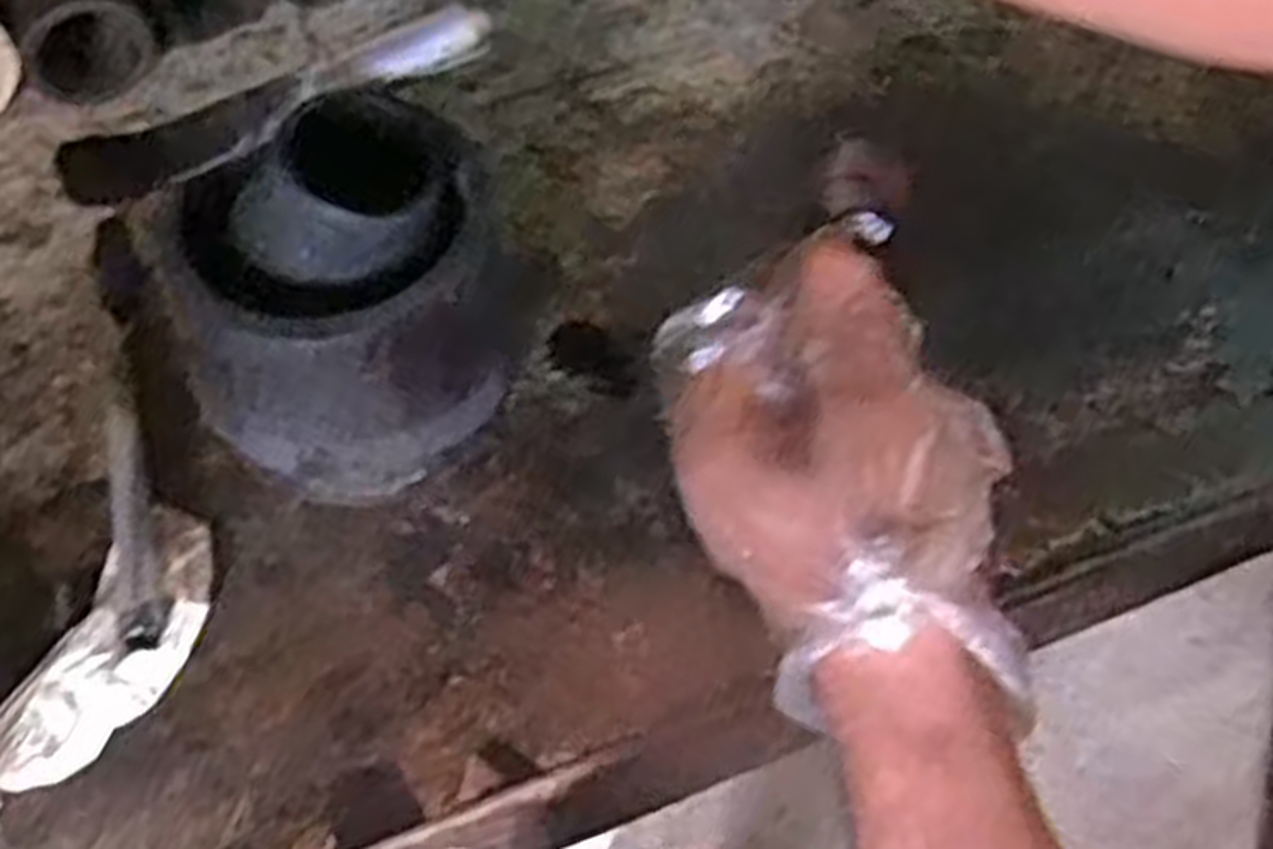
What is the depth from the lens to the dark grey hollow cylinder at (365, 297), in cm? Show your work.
Opposite edges: (253, 151), (445, 466)
Actual span parallel to the image plane ≈ 12.2 cm
Span in the image = √((445 − 253)² + (466 − 151)²) = 369 px
Focal length ≈ 1360 px
Depth = focal length × actual span / span in the image = 1360 × 12.2 / 369 = 45.0 cm
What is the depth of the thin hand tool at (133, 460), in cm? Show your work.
Opposite edges: (116, 216), (138, 647)
Actual span parallel to the image plane ≈ 15.4 cm
Span in the image = √((138 − 116)² + (647 − 216)²) = 432 px
Depth = focal length × actual span / span in the image = 1360 × 15.4 / 432 = 48.5 cm
